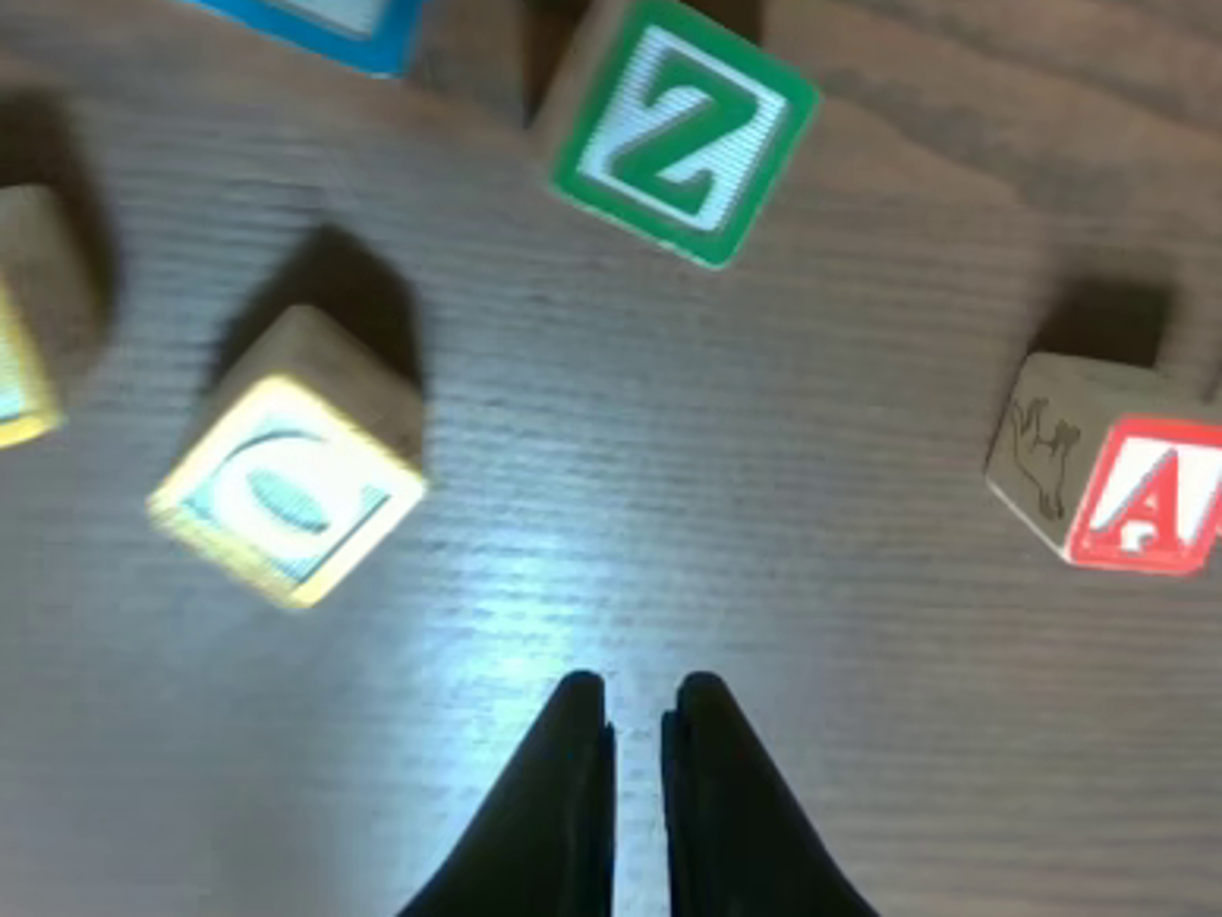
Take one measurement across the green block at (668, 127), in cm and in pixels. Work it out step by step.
Physical size ≈ 2.9 cm
Endpoints: (619, 221), (720, 29)
Size in pixels = √((720 − 619)² + (221 − 29)²) = 217 px
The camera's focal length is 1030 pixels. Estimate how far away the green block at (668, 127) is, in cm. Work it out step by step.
Depth = focal length × physical size / size in pixels = 1030 × 2.9 / 217 = 13.8 cm
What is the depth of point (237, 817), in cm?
20.8
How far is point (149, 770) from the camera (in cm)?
20.0
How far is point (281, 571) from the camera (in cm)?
15.6
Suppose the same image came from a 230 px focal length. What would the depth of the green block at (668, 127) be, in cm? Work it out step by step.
Depth = focal length × physical size / size in pixels = 230 × 2.9 / 217 = 3.1 cm
